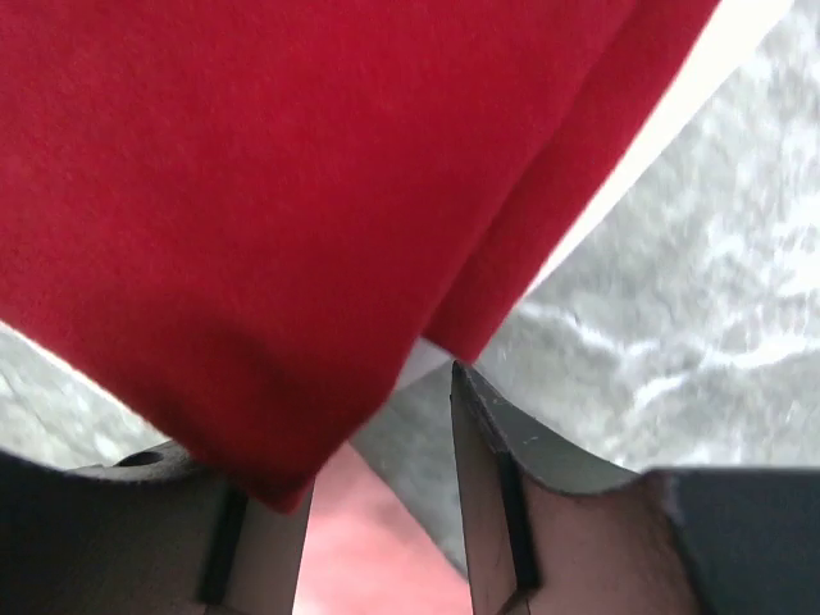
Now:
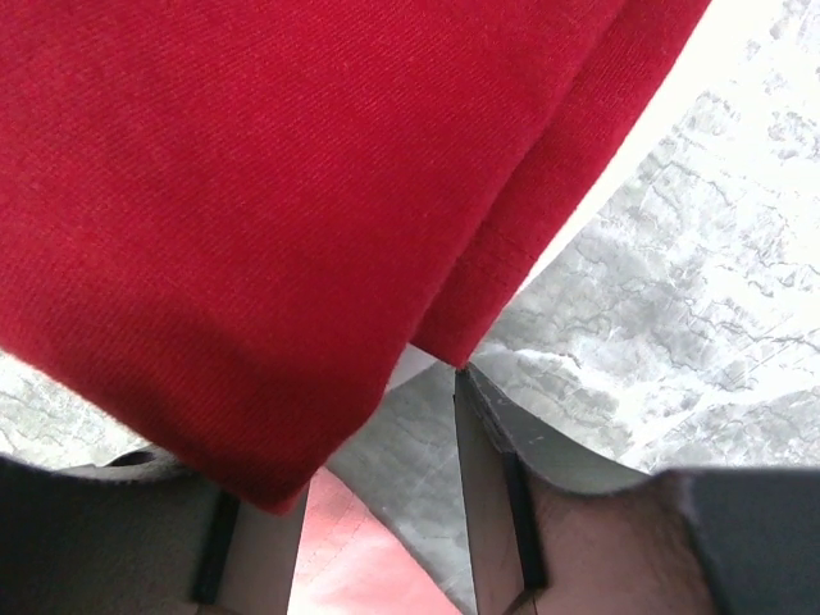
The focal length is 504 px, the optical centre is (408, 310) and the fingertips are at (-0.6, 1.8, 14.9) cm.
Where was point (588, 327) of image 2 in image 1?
[589, 283]
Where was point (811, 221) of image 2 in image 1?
[811, 182]
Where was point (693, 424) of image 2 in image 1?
[695, 385]
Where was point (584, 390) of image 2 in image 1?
[585, 348]
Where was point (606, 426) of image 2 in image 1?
[607, 384]
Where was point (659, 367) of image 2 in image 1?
[660, 325]
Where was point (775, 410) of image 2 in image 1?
[777, 374]
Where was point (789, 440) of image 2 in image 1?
[791, 404]
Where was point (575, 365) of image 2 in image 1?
[576, 323]
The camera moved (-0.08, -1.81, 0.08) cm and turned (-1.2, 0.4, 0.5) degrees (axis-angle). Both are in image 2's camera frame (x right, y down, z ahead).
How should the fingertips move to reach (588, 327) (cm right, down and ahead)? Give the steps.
Match in image 1: (589, 283)
Lens distortion: small
Corrected for the turn = (589, 283) rotated by (1.2, -0.4, -0.5) degrees = (585, 271)
Parallax in y = 271 − 327 = -56 px
Pixels from centre = 271 − 310 = -39 px
Depth = (focal length × move down − pixels from centre × move ahead) ÷ parallax = (504 × (-1.81) − (-39) × 0.08) ÷ (-56) = (-912.24 − (-3.12)) ÷ (-56) = -909.12 ÷ (-56) = 16.2 cm
Right of the camera = (x − centre x) × depth ÷ focal length = (588 − 408) × 16.2 ÷ 504 = 5.8 cm
Down from the camera = (y − centre y) × depth ÷ focal length = (327 − 310) × 16.2 ÷ 504 = 0.5 cm
From the fingertips = (right, down, depth) − fingertips = (5.8, 0.5, 16.2) − (-0.6, 1.8, 14.9) = (6.4, -1.3, 1.3) cm
Between the fingers? no
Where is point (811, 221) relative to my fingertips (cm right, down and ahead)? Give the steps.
Match in image 1: (811, 182)
Lens distortion: small
Corrected for the turn = (811, 182) rotated by (1.2, -0.4, -0.5) degrees = (806, 168)
Parallax in y = 168 − 221 = -53 px
Pixels from centre = 168 − 310 = -142 px
Depth = (focal length × move down − pixels from centre × move ahead) ÷ parallax = (504 × (-1.81) − (-142) × 0.08) ÷ (-53) = (-912.24 − (-11.36)) ÷ (-53) = -900.88 ÷ (-53) = 17.0 cm
Right of the camera ≈ 13.8 cm
Down from the camera ≈ -3.1 cm
From the fingertips = (right, down, depth) − fingertips = (13.8, -3.1, 17.0) − (-0.6, 1.8, 14.9) = (14.4, -4.9, 2.1) cm
Between the fingers? no
